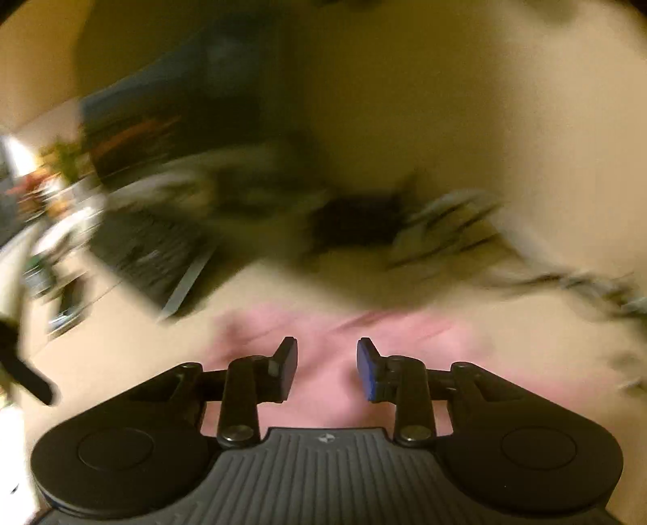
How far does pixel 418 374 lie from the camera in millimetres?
91

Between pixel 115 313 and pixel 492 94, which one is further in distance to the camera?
pixel 115 313

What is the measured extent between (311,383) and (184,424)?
0.556 feet

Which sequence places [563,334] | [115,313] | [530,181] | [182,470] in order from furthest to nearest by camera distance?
[115,313] → [530,181] → [563,334] → [182,470]

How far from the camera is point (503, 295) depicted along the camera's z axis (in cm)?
24.3

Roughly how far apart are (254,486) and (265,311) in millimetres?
246

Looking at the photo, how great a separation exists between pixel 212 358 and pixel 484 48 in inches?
14.65

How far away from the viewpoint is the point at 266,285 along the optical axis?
308mm

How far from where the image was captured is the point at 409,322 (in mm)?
243

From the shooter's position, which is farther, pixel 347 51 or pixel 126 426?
pixel 347 51

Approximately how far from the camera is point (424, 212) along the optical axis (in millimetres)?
304

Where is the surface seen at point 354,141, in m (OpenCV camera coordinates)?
(0.028, -0.151, 0.328)

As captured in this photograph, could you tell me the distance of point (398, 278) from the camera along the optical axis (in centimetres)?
28.5

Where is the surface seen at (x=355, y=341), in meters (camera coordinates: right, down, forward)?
(0.021, 0.057, 0.238)

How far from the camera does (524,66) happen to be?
0.18m

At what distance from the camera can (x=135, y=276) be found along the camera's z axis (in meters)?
0.32

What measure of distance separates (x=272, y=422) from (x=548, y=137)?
33.2 cm

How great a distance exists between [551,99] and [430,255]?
20.3 cm

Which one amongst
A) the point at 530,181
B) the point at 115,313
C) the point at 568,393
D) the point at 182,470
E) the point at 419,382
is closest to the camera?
the point at 182,470

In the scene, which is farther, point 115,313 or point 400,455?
point 115,313

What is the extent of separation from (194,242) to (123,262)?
0.13 m

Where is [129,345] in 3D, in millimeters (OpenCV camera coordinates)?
(-217, 81, 268)

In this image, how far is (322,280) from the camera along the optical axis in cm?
30.0
